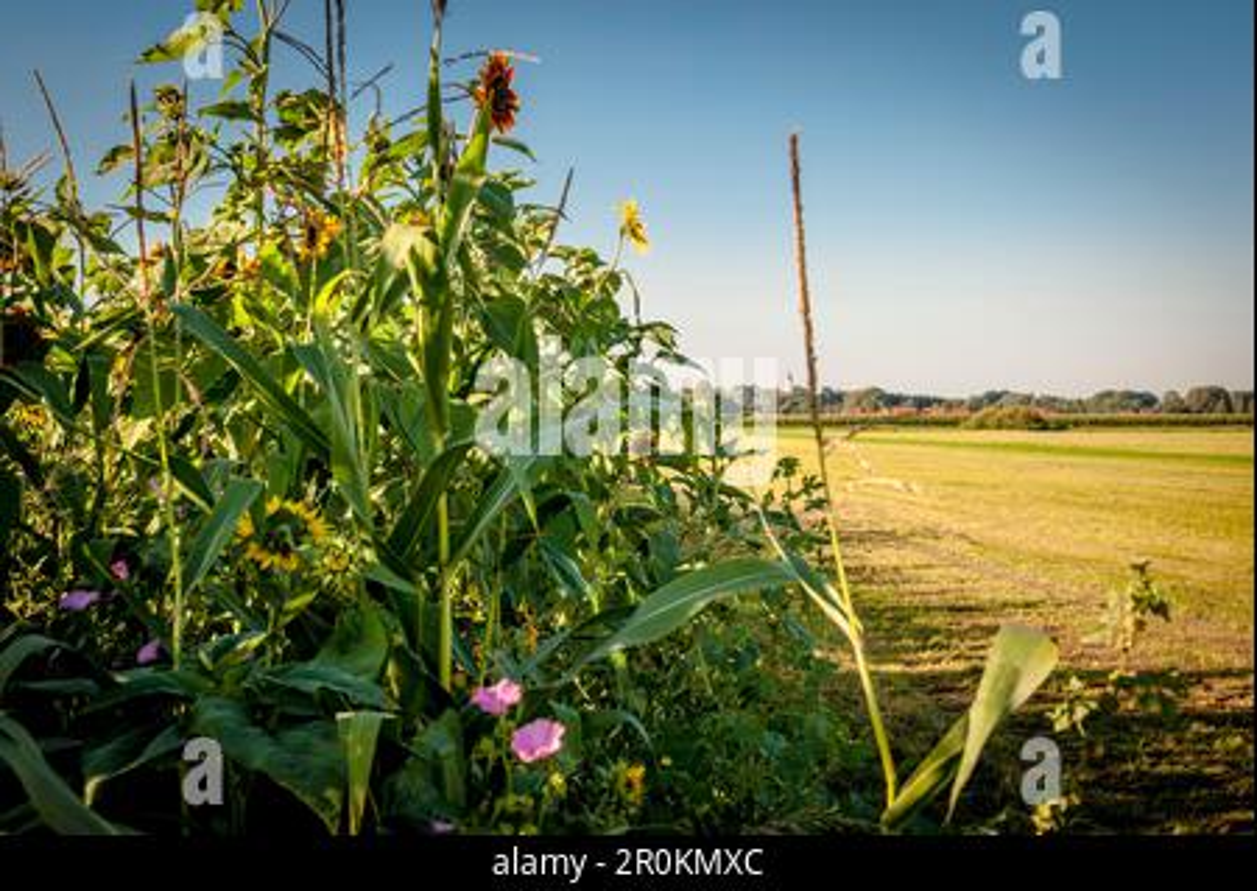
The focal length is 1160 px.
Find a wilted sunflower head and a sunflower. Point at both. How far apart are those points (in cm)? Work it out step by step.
Wilted sunflower head: pixel (498, 93), depth ≈ 244.0 cm
Sunflower: pixel (280, 534), depth ≈ 228.9 cm
Offset in the image plane ≈ 100.8 cm
Depth offset = 244.0 - 228.9 = 15.1 cm
Total distance = √(offset in the image plane² + depth offset²) = √(100.8² + 15.1²) = 101.9 cm
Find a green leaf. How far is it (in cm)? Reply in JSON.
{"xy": [691, 601], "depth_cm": 193.4}
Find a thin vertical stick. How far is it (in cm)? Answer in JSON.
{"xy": [825, 481], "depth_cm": 196.3}
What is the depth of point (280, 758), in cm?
173.4
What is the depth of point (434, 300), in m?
1.840
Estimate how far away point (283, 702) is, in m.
1.869
